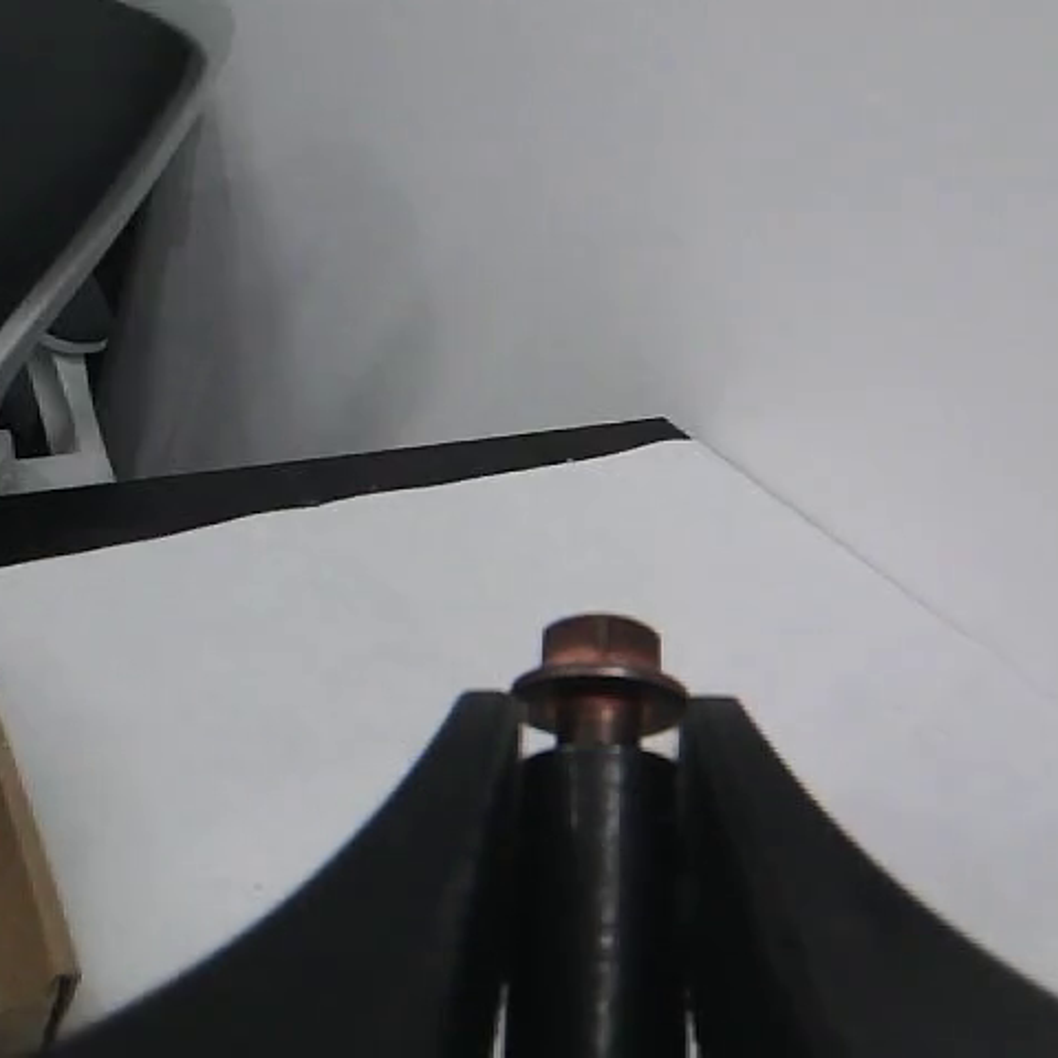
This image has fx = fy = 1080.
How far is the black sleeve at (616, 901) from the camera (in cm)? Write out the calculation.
True size ≈ 1.6 cm
Edges: (516, 901), (677, 901)
Size in the image = 677 − 516 = 161 px
Distance from the camera = focal length × true size ÷ size in the image = 1080 × 1.6 ÷ 161 = 10.7 cm
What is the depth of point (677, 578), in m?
0.648
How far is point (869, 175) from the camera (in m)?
0.708
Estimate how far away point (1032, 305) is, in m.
0.660
